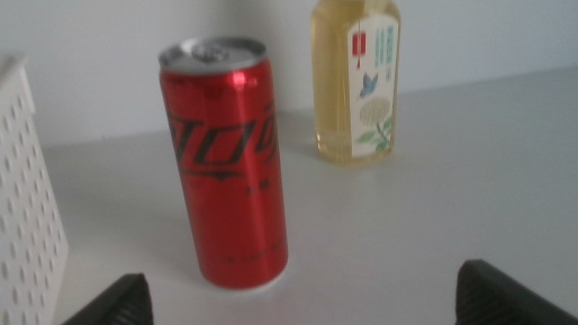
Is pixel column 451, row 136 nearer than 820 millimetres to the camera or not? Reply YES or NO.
YES.
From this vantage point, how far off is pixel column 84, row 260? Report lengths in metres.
~0.340 metres.
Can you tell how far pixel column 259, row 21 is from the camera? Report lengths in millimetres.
~495 millimetres.
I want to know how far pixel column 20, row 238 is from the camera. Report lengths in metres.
~0.267 metres.
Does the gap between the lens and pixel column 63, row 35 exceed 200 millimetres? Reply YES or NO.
YES.
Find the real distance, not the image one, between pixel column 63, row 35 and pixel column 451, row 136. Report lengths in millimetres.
~366 millimetres.
